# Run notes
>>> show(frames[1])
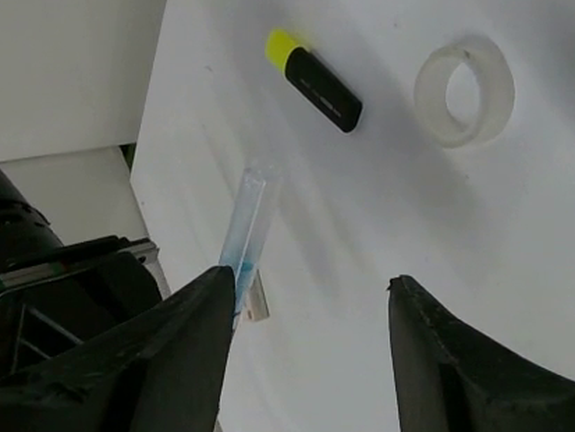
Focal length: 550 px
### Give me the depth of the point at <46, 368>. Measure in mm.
86

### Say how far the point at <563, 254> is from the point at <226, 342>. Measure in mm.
180

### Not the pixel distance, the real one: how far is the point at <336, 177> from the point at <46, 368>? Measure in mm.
325

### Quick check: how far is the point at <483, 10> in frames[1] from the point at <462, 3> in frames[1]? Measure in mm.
14

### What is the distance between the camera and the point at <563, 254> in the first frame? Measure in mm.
249

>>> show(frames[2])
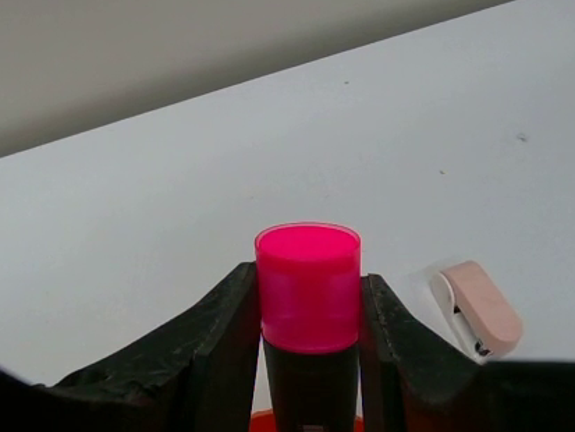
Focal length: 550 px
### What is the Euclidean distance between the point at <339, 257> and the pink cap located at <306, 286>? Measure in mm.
11

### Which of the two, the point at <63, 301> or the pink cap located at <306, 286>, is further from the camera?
point at <63, 301>

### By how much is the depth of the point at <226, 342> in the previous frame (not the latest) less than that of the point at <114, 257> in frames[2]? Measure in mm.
222

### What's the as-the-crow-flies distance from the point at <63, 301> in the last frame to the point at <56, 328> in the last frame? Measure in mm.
17

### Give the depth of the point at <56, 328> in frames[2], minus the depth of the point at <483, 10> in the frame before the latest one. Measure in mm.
76

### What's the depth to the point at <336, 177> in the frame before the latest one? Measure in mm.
399

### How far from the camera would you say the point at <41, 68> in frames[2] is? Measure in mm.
376

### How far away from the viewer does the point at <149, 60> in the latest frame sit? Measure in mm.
413

